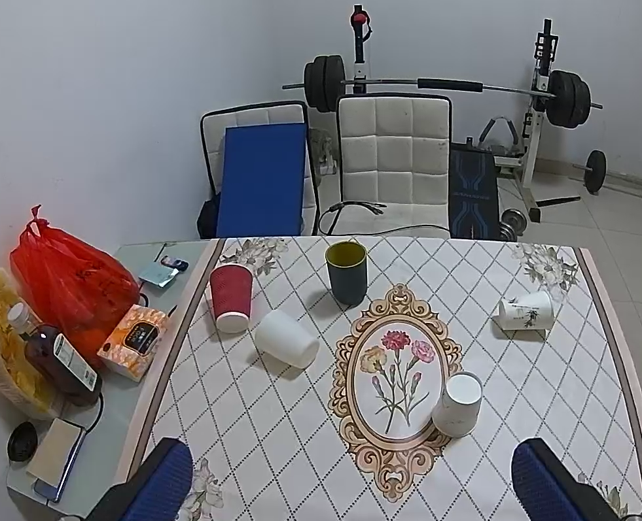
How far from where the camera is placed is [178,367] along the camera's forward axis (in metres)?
0.683

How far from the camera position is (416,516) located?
441 millimetres

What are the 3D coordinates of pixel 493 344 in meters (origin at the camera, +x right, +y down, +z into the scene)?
(0.294, 0.139, 0.632)

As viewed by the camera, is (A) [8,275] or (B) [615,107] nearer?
(A) [8,275]

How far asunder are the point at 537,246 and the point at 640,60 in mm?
2144

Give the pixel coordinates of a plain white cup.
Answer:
[285, 340]

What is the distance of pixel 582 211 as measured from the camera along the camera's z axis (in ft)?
6.779

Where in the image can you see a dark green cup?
(346, 270)

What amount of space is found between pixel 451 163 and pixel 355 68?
737 millimetres

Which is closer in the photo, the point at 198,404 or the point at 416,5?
the point at 198,404

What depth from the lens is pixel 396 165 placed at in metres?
1.419

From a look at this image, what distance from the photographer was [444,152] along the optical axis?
1343 millimetres

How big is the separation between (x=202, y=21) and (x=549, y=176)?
2261mm

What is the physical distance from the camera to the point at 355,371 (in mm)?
632

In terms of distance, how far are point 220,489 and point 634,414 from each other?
680 millimetres

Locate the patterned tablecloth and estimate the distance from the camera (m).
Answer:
[293,469], 0.518 m

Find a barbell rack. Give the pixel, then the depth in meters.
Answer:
[541, 97], 1.808 meters

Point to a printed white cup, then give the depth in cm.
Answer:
[525, 310], 61.2 cm

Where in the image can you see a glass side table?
(110, 421)

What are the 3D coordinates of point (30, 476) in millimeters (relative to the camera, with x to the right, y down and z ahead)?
(-562, 372, 526)

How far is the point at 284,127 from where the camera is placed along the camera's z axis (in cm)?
135.5

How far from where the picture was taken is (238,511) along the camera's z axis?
47.5cm

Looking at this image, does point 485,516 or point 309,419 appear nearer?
point 485,516
